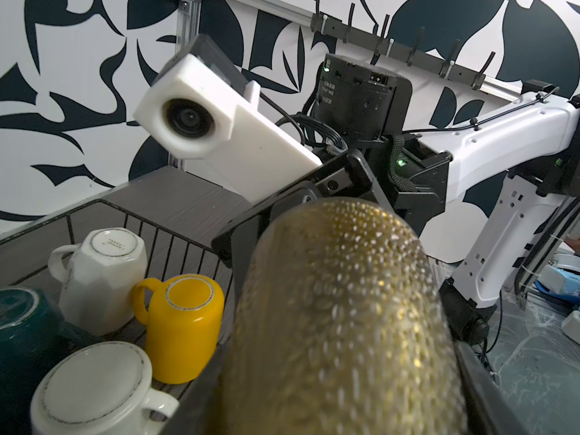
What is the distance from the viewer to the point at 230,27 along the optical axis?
2.426ft

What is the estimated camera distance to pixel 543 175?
1.031ft

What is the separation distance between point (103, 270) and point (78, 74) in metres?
0.42

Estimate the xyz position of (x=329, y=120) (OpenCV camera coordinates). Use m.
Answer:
(0.031, -0.067, 0.210)

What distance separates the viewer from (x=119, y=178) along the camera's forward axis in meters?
0.78

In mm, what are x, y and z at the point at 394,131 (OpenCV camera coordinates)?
(87, -66, 227)

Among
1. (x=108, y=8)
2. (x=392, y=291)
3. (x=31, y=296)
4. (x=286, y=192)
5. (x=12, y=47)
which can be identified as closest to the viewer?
(x=392, y=291)

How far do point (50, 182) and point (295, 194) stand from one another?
0.67 metres

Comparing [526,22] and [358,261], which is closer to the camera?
[358,261]

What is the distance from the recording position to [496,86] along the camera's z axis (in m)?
0.56

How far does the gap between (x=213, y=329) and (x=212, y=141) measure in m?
0.29

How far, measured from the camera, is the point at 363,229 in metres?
0.08

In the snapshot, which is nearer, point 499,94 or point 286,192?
point 286,192

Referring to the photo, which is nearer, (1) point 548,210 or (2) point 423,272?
(2) point 423,272

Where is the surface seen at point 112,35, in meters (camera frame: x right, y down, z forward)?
(-0.343, -0.339, 0.629)

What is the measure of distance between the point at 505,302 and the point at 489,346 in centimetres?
19.7

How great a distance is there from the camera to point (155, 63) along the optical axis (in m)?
0.74

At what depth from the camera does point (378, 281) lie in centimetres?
7.2

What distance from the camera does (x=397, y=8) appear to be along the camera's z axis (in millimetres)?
590

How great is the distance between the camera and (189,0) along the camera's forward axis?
0.72 m

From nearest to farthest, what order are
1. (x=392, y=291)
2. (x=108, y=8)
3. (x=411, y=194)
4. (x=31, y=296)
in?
(x=392, y=291) < (x=411, y=194) < (x=31, y=296) < (x=108, y=8)

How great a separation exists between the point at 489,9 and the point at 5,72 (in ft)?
2.82

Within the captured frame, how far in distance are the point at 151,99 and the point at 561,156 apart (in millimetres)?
406
